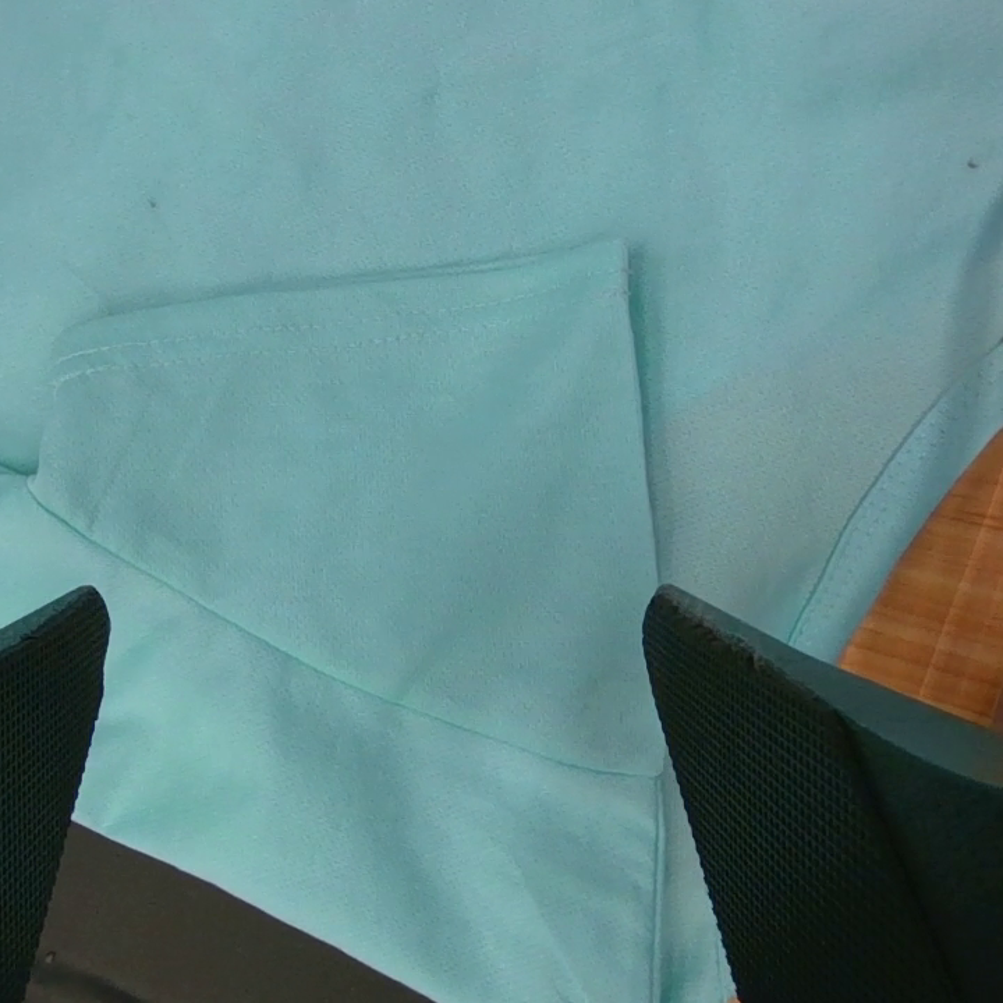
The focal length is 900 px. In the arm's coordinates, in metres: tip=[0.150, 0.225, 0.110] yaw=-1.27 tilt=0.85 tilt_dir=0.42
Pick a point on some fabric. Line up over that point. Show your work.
Fabric: at (361, 325)
Going straight down, the gripper lands at: (436, 547)
Error right in the image: about -0.021 m
Error up in the image: about 0.062 m
Image right, in the arm's axes = (cos(yaw), sin(yaw)) = (cos(-1.27), sin(-1.27)) = (0.296, -0.955)
Image up, in the arm's axes = (-sin(yaw), cos(yaw)) = (0.955, 0.296)
Move = error right * image right + error up * image up = -0.021 * (0.296, -0.955) + 0.062 * (0.955, 0.296) = (0.053, 0.038) m
Target = tip + move = (0.150, 0.225) + (0.053, 0.038) = (0.203, 0.263) m
Length of the move = sqrt(0.053^2 + 0.038^2) = 0.065 m
Lined up to begin with (within 0.02 m)? 0.065 >= 0.02, so no
